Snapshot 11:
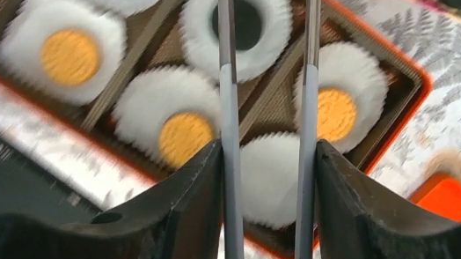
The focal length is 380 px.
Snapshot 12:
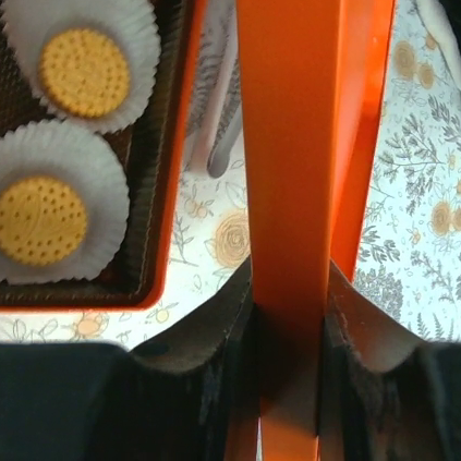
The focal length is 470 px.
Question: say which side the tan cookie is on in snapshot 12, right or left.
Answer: Left.

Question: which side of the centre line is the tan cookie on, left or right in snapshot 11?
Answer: Left.

